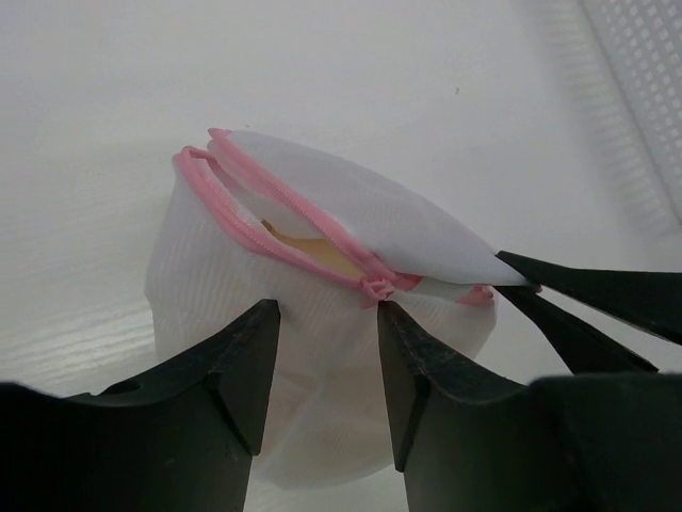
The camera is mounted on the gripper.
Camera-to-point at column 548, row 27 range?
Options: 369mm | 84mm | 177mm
369mm
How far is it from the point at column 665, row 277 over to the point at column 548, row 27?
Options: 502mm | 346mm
346mm
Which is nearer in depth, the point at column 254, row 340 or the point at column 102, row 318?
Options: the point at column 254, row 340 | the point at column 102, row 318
the point at column 254, row 340
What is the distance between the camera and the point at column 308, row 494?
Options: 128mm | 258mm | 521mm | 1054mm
258mm
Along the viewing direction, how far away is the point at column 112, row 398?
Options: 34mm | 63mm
63mm
